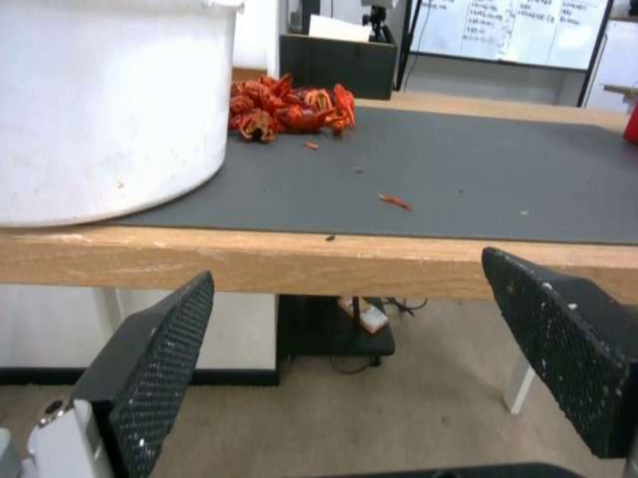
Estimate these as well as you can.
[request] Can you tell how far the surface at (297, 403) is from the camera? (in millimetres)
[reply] 1066
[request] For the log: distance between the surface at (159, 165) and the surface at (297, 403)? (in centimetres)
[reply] 97.6
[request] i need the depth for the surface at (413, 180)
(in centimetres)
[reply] 27.9
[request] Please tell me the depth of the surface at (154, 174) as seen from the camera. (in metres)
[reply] 0.188
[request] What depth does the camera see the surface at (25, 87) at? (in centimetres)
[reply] 13.8
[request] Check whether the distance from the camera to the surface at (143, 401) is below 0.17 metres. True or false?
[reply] true
